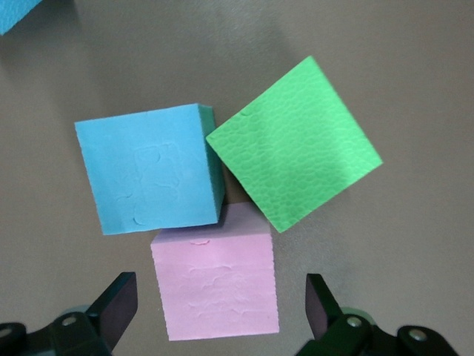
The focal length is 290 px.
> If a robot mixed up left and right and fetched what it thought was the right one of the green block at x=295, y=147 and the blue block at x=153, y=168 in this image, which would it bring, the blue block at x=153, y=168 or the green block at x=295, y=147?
the blue block
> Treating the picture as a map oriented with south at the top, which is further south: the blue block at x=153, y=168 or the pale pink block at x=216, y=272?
the blue block
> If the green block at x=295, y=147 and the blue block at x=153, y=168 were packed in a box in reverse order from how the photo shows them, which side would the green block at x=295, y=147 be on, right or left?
left
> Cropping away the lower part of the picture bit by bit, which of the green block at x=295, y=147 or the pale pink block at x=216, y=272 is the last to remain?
the green block
